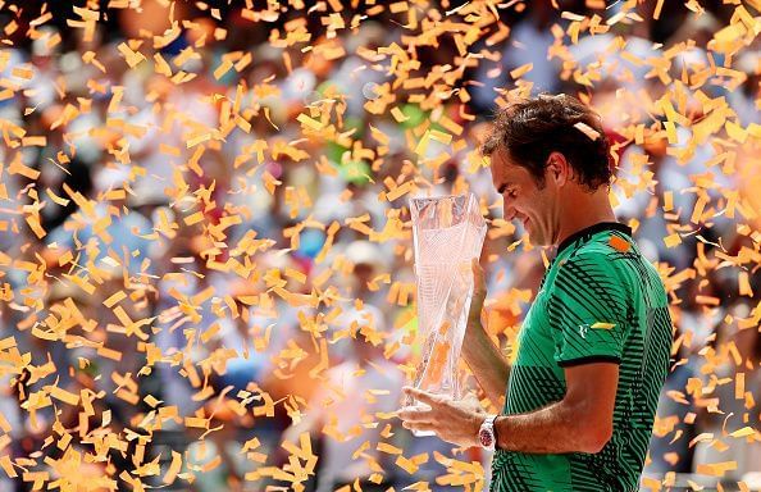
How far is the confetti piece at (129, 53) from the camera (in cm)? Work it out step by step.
Endpoints: (122, 42), (139, 64)
Physical size ≈ 5.6 cm
Size in pixels = √((139 − 122)² + (64 − 42)²) = 28 px
Focal length ≈ 6660 px
Depth = focal length × physical size ÷ size in pixels = 6660 × 5.6 ÷ 28 = 1332.0 cm
